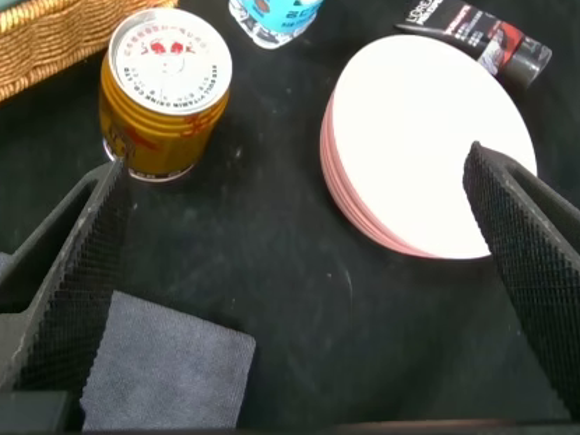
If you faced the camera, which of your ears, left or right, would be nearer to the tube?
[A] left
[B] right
[A] left
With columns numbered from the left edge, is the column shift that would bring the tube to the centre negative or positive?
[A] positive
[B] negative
[B] negative
